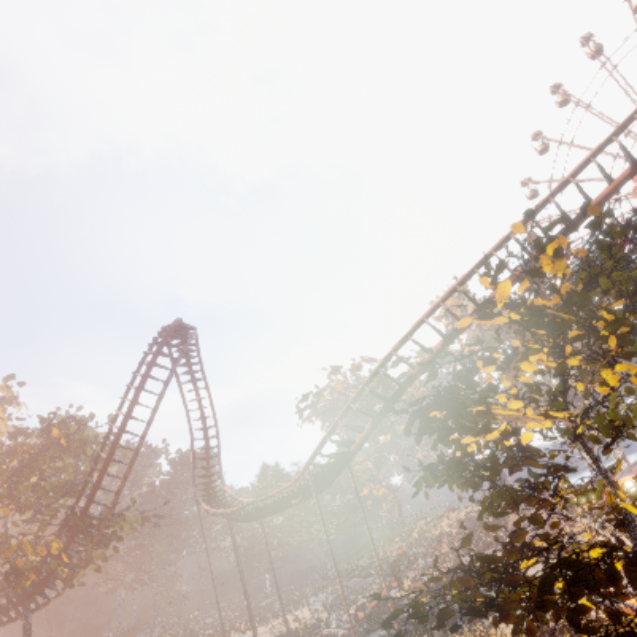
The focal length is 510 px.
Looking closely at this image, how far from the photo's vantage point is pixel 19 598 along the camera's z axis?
31.6 metres

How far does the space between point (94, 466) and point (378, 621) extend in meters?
20.2

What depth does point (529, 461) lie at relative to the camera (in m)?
6.32

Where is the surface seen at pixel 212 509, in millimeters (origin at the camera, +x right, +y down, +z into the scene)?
(-6821, 12571, 32516)

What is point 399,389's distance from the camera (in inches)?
822

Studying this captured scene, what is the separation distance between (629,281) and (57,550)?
33096 mm

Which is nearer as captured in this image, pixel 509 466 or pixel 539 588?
pixel 539 588

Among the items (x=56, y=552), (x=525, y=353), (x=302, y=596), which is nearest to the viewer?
(x=525, y=353)

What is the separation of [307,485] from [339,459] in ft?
11.8

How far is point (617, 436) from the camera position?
22.4 feet

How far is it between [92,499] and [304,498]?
12.8m

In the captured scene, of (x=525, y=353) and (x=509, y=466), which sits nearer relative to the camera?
(x=525, y=353)

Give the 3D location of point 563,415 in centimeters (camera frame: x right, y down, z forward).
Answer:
(296, 120, 586)

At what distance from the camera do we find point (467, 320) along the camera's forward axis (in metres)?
6.39

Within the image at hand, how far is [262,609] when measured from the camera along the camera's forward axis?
57.1 m

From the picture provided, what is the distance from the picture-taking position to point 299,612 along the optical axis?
45.3 meters

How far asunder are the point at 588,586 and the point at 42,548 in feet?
110

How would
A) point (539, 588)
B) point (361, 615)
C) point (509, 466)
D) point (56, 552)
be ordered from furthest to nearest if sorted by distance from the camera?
point (361, 615), point (56, 552), point (509, 466), point (539, 588)

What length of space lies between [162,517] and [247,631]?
15355 mm

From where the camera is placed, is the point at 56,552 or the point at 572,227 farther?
the point at 56,552

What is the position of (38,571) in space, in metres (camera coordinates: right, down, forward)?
(-15.66, 14.41, 28.52)

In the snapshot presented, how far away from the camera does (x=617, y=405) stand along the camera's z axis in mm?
7542

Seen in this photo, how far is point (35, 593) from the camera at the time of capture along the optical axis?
1198 inches
